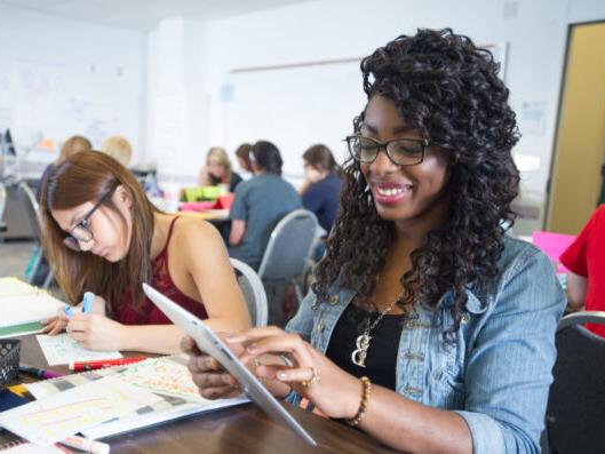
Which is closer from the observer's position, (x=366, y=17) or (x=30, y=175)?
(x=366, y=17)

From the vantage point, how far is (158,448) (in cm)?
79

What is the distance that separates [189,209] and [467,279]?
341cm

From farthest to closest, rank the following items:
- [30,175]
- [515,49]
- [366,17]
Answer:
[30,175]
[366,17]
[515,49]

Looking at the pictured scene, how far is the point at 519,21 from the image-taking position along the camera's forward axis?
427cm

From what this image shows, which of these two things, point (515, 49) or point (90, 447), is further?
point (515, 49)

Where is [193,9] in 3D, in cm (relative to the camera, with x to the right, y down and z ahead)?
(-121, -243, 623)

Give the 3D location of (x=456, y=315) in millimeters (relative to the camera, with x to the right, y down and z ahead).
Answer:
(261, 150, 978)

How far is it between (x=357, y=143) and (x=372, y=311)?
1.08ft

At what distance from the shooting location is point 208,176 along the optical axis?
18.1 feet

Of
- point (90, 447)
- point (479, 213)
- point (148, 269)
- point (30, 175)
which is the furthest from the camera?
point (30, 175)

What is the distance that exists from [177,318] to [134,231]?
77 centimetres

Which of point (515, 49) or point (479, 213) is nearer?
point (479, 213)

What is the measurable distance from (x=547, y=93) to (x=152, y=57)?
16.8 ft

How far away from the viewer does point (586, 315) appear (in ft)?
4.21

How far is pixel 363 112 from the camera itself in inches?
42.0

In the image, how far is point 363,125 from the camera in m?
1.04

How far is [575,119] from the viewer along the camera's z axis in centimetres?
545

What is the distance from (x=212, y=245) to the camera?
1441 mm

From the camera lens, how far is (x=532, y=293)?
955mm

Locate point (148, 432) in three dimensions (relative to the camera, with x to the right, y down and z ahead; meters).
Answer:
(-0.23, 0.31, 0.83)

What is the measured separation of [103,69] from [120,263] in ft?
21.0

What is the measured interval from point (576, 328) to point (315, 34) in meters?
4.91
